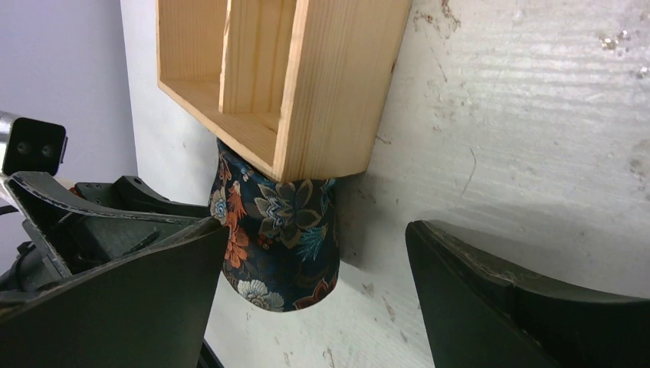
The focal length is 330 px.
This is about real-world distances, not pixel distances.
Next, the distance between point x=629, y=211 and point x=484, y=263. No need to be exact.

approx. 5 centimeters

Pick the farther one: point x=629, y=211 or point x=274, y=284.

point x=274, y=284

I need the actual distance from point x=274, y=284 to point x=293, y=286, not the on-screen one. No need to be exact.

approx. 1 centimeter

